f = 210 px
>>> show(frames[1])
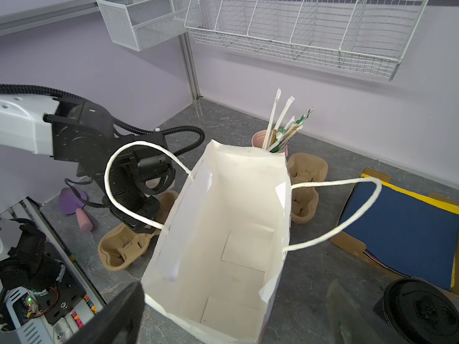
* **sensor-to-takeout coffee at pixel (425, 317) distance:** 27 centimeters
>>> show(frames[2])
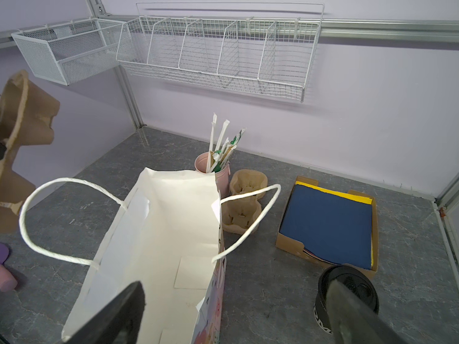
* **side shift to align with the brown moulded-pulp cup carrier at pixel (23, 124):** left by 26 centimeters
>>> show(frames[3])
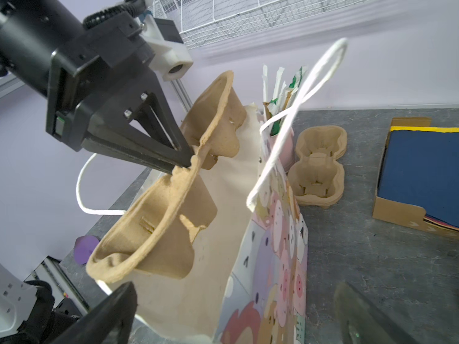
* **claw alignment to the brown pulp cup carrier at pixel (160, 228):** left by 4 centimeters, then up by 0 centimeters
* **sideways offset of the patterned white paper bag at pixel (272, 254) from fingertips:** right by 4 centimeters
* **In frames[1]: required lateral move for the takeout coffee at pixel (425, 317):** right
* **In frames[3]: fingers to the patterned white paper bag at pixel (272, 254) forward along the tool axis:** 8 centimeters
